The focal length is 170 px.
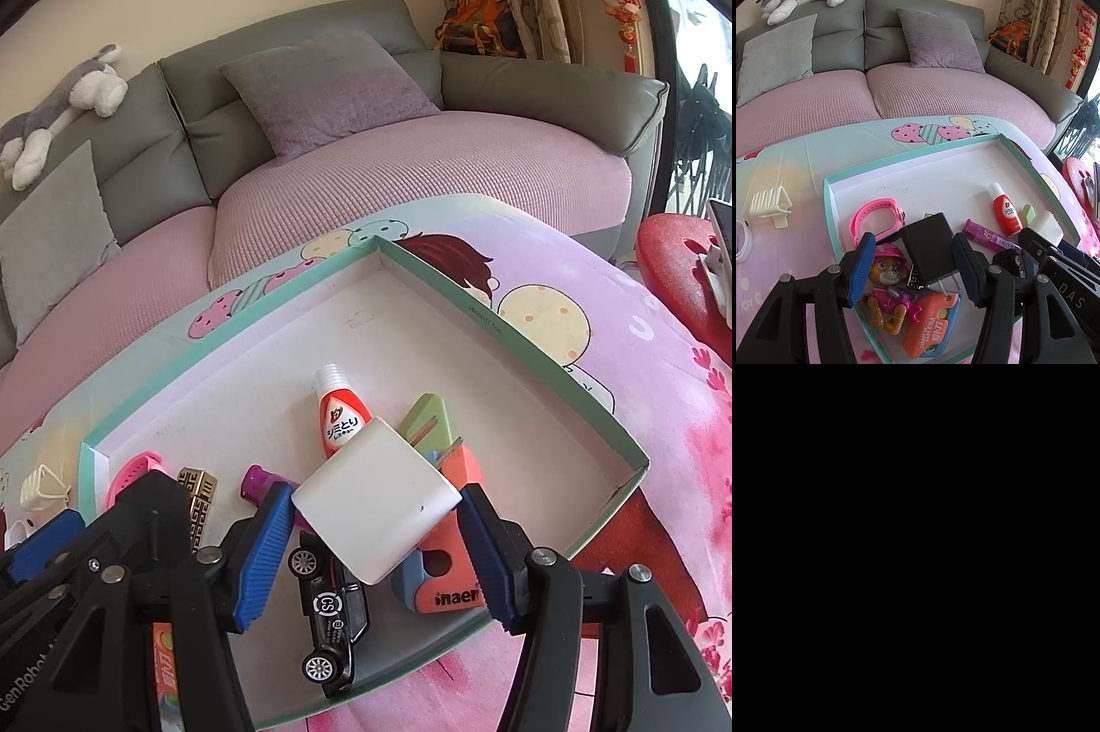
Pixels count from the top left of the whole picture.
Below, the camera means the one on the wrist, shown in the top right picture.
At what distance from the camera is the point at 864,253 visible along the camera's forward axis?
88 millimetres

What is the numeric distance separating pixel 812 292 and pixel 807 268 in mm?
114

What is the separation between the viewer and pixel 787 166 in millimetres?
216

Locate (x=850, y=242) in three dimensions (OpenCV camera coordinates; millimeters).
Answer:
(-72, 63, 166)

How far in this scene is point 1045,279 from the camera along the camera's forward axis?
59 millimetres

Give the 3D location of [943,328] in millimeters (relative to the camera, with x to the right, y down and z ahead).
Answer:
(22, 118, 102)

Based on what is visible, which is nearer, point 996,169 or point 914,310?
point 914,310

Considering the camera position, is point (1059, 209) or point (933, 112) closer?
point (1059, 209)

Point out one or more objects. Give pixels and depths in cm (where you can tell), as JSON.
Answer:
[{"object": "shallow teal-rimmed cardboard tray", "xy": [988, 170], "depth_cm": 25.0}, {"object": "cream ribbed plastic clip", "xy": [769, 201], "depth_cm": 13.5}, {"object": "gold-and-black patterned block", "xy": [915, 279]}, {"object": "orange-and-blue carrot-shaped knife case", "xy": [932, 328], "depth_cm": 10.0}, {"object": "cartoon-printed tablecloth", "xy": [782, 157], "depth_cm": 22.7}, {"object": "white band", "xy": [736, 242]}]

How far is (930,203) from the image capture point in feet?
0.670

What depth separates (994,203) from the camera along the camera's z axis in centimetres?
20.5

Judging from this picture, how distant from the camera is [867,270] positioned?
0.087 m

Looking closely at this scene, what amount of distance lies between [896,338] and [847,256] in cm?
10.9

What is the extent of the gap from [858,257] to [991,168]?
23.6 cm

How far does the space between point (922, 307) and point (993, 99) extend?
586 millimetres

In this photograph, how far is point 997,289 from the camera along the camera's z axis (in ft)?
0.193

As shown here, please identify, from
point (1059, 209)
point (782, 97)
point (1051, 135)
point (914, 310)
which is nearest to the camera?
point (914, 310)

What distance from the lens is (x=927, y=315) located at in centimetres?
10.6
